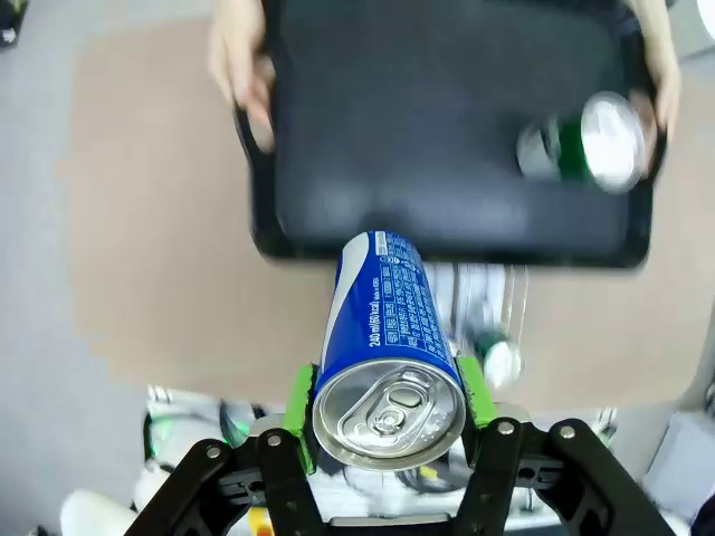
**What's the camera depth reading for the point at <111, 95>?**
I'd say 20.7 inches.

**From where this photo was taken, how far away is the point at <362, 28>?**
Its depth is about 12.9 inches.

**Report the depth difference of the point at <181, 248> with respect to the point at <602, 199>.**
Close to 8.9 inches.

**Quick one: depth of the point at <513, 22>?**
Roughly 12.5 inches.

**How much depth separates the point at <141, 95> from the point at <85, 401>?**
45.4 inches farther.

